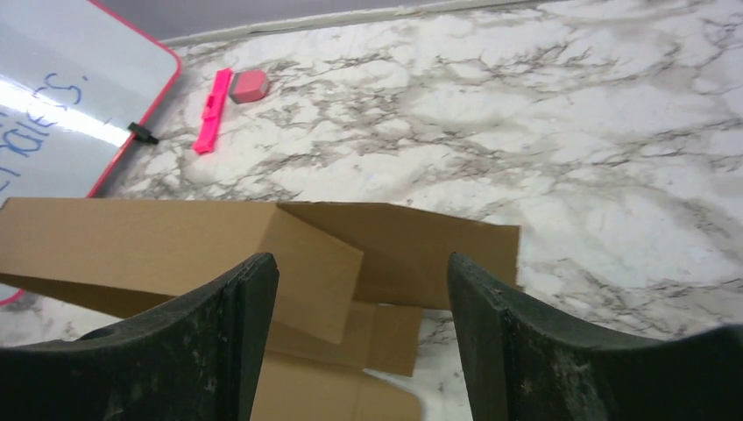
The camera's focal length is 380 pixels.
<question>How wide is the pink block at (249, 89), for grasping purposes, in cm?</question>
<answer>5.8 centimetres.</answer>
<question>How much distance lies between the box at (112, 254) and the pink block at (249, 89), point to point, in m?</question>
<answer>0.362 metres.</answer>
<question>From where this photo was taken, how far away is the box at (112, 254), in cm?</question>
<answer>22.7 centimetres.</answer>
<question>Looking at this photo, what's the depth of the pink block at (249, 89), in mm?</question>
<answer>531 millimetres.</answer>
